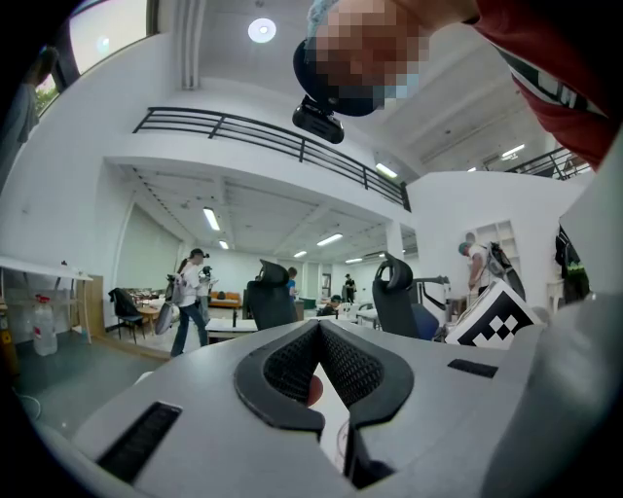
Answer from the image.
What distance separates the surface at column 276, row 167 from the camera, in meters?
1.786m or so.
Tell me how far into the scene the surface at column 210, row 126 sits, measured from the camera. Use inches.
Its depth is about 60.2in.
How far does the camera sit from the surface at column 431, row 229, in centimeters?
278.2cm or so.
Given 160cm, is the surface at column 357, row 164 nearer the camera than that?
No
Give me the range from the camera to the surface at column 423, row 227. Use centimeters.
Roughly 294.9cm from the viewpoint.
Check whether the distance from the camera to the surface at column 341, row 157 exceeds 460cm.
No
